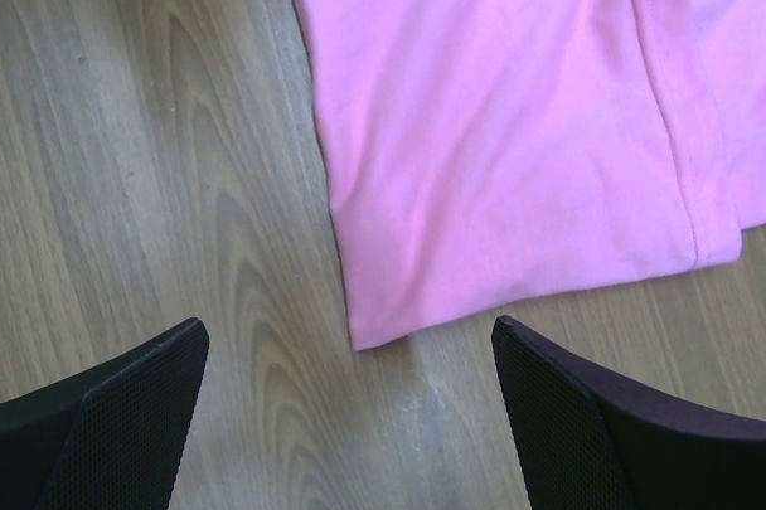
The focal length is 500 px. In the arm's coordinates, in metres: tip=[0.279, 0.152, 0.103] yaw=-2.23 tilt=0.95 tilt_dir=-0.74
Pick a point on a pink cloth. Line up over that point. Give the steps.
Pink cloth: pixel (543, 125)
Spot straight below the gripper: (332, 318)
Gap right in the picture: about 0.103 m
Gap up in the picture: about 0.094 m
Picture right, in the arm's axes = (cos(yaw), sin(yaw)) = (cos(-2.23), sin(-2.23)) = (-0.612, -0.790)
Picture up, in the arm's axes = (-sin(yaw), cos(yaw)) = (0.790, -0.612)
Move = gap right * picture right + gap up * picture up = 0.103 * (-0.612, -0.790) + 0.094 * (0.790, -0.612) = (0.011, -0.139) m
Goal = tip + move = (0.279, 0.152) + (0.011, -0.139) = (0.290, 0.013) m
Distance to move = sqrt(0.011^2 + (-0.139)^2) = 0.139 m
Already lined up (within 0.02 m)? 0.139 >= 0.02, so no
